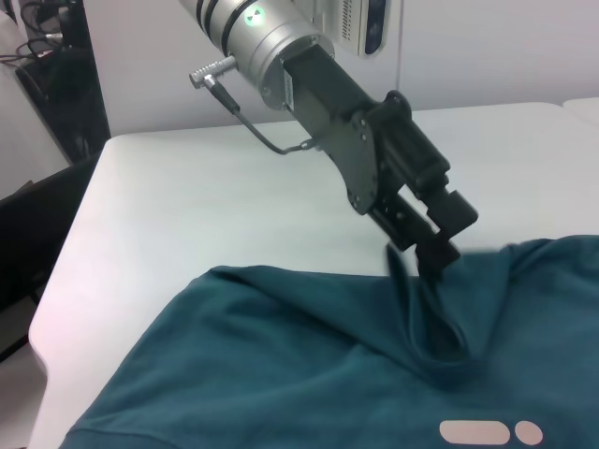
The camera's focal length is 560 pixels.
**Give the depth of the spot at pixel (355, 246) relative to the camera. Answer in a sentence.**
The depth is 18.0 in.

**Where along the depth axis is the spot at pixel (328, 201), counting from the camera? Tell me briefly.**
Approximately 20.9 in.

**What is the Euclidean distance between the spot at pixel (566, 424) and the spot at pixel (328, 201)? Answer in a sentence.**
I'd say 11.6 in.

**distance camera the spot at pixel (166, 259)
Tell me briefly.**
Maybe 17.8 in.

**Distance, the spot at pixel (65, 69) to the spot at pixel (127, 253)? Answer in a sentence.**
That's roughly 48.1 in.

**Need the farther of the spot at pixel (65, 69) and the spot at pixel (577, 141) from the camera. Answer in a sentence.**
I'd go with the spot at pixel (65, 69).

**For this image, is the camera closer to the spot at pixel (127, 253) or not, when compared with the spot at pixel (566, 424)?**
No.

